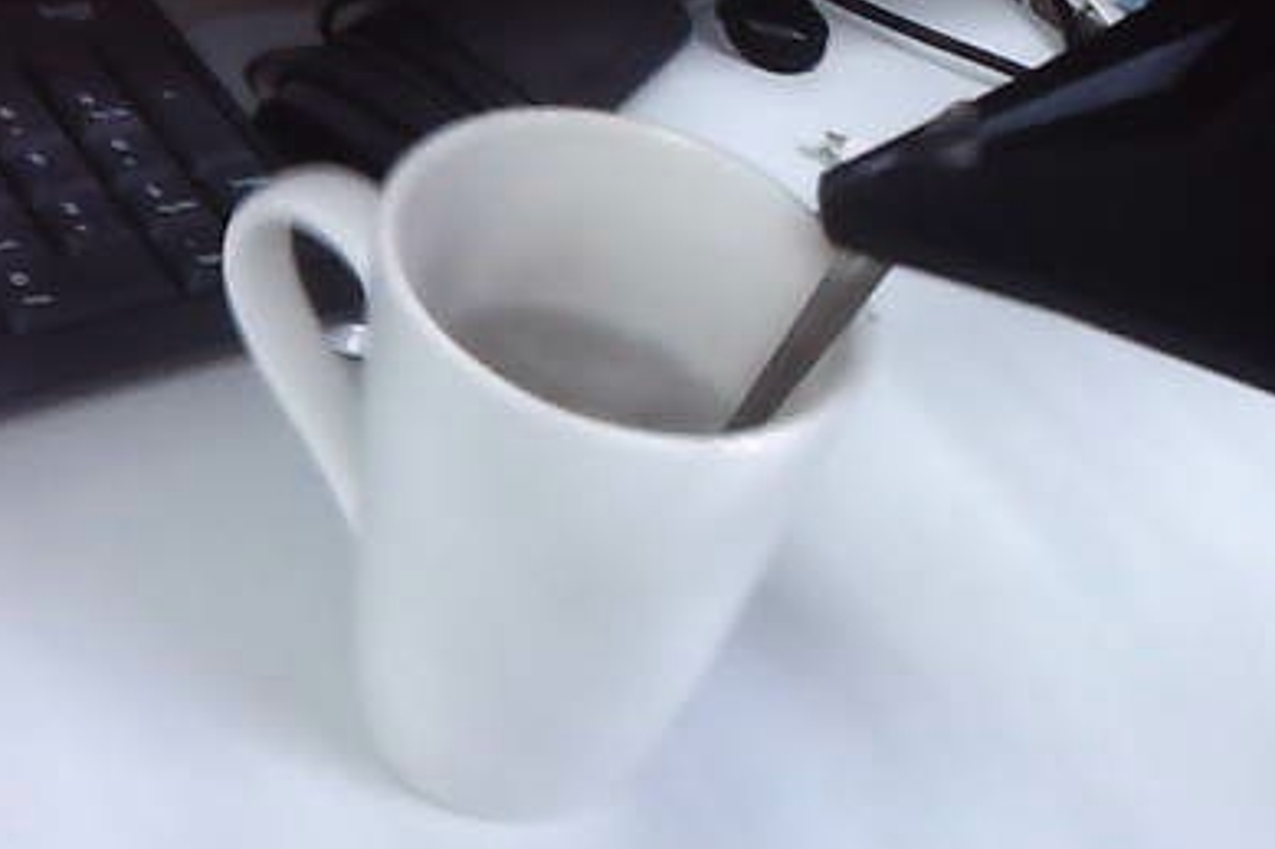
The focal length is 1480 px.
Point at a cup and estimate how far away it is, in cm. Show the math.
Position in the image: (581, 276)
Opposite edges: (479, 116), (674, 711)
Apparent span = √((674 − 479)² + (711 − 116)²) = 626 px
Actual span ≈ 11.7 cm
Distance = focal length × actual span / apparent span = 1480 × 11.7 / 626 = 27.7 cm
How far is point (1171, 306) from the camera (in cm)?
22.5
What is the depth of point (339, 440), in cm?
28.5
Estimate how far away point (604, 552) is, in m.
0.24
